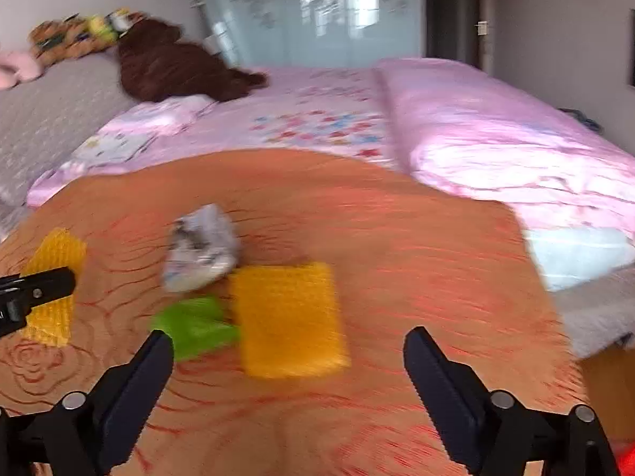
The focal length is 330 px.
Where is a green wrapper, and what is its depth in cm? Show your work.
Pixel: (193, 326)
Opposite edges: (182, 299), (204, 353)
Apparent size = √((204 - 182)² + (353 - 299)²) = 58 px
Real size ≈ 3.6 cm
Distance = focal length × real size / apparent size = 330 × 3.6 / 58 = 20.5 cm
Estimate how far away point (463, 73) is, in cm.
127.6
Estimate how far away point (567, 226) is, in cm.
54.2
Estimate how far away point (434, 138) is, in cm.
57.7
